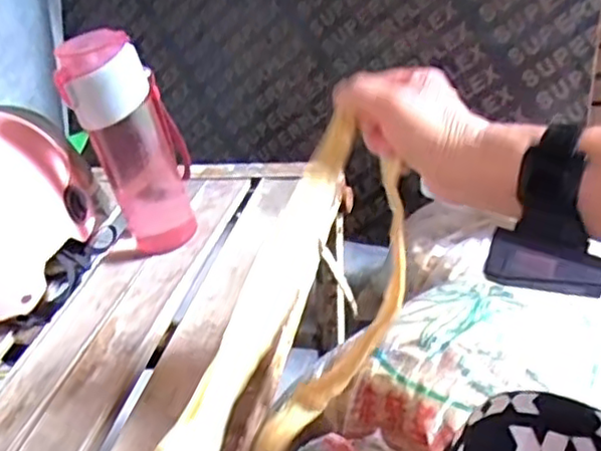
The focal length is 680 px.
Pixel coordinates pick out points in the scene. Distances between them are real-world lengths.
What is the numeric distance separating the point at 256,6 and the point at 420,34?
0.385 m

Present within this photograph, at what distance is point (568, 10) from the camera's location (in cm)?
116.5

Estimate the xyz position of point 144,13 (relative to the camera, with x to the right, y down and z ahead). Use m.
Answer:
(-0.349, -0.473, 1.517)

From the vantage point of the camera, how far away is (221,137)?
5.170ft

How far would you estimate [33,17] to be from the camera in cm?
163.8

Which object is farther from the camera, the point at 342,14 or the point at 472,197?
the point at 342,14

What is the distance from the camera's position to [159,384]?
1.843 feet

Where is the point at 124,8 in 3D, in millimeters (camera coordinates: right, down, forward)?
(-397, -489, 1533)

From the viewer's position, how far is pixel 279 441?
1.717 ft

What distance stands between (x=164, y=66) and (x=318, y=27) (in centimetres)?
36.5

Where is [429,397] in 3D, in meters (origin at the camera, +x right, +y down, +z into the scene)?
(0.120, 0.160, 0.629)

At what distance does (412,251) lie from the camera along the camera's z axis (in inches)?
43.24

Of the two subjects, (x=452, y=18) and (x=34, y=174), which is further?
(x=452, y=18)

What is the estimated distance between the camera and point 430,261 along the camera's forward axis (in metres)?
1.081

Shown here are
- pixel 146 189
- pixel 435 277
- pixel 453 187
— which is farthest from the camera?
pixel 435 277

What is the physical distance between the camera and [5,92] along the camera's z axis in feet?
5.168

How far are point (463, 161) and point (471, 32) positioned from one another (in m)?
0.825

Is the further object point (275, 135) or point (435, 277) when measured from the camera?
point (275, 135)

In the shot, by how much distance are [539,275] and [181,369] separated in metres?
0.312

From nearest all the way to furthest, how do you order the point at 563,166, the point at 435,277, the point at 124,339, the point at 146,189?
the point at 563,166
the point at 124,339
the point at 146,189
the point at 435,277

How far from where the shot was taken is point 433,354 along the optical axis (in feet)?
2.244

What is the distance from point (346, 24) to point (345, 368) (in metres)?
0.945

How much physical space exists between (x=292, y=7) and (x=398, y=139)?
977mm
